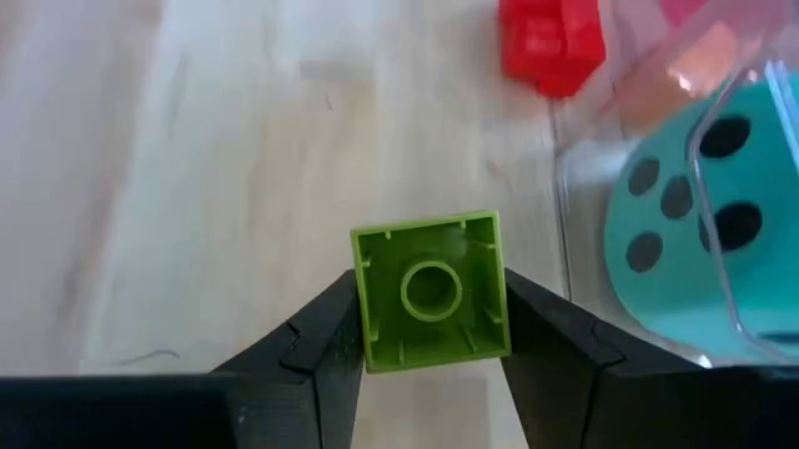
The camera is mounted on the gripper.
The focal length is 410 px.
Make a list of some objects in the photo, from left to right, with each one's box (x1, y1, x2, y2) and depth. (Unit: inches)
- red plastic block: [498, 0, 605, 97], 7.1 in
- clear plastic container: [556, 0, 799, 365], 5.5 in
- teal object with black dots: [604, 84, 799, 360], 5.6 in

